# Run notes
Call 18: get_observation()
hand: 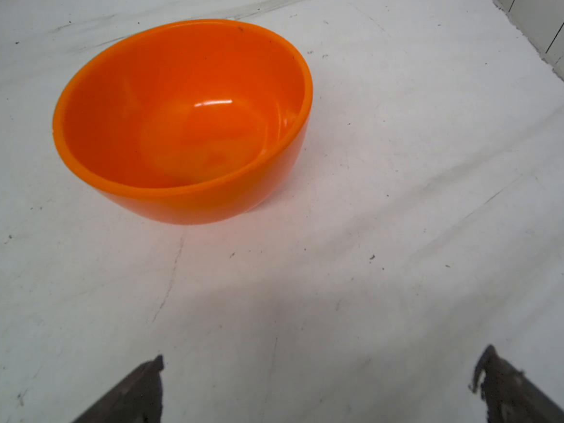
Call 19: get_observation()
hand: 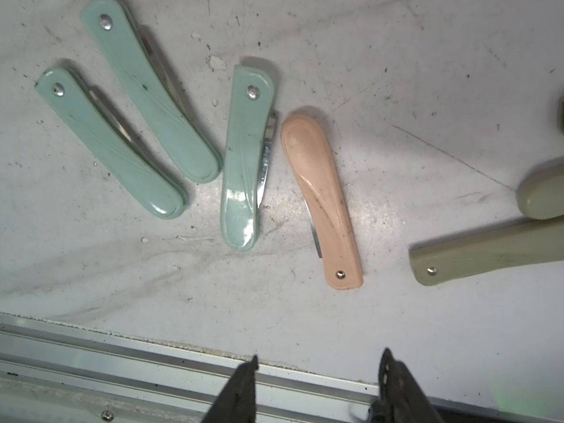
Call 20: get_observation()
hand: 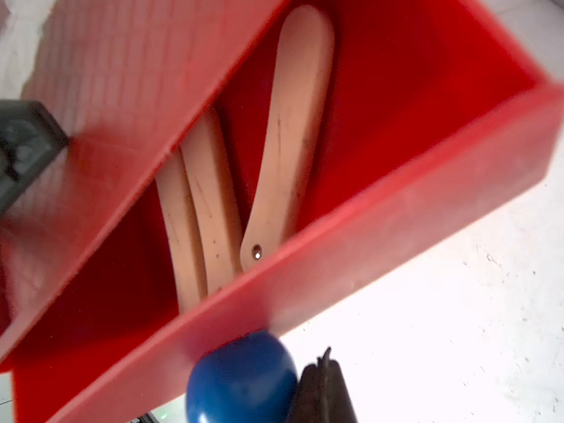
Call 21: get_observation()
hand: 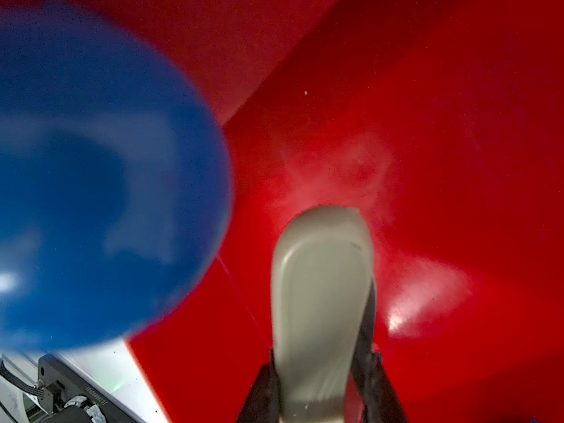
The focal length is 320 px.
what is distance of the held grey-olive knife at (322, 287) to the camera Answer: Approximately 71 millimetres
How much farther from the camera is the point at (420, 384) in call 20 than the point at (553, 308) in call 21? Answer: 137 millimetres
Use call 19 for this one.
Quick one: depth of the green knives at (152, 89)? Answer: Approximately 175 millimetres
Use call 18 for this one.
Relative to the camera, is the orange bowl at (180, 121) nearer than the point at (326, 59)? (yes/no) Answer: Yes
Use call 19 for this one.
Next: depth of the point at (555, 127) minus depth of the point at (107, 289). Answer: Approximately -101 millimetres
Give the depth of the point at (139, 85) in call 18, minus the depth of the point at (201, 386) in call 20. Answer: 87 millimetres
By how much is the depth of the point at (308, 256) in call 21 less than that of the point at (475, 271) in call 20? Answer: 152 millimetres
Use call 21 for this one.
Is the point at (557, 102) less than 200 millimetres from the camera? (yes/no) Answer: Yes
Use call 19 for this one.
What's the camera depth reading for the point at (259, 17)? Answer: Approximately 158 millimetres
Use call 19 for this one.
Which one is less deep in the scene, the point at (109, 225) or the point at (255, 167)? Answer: The point at (255, 167)
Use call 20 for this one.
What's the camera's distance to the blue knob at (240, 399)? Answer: Approximately 86 millimetres
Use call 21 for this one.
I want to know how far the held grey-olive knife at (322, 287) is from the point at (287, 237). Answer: Approximately 13 millimetres
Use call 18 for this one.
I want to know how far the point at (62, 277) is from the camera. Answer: Approximately 172 millimetres
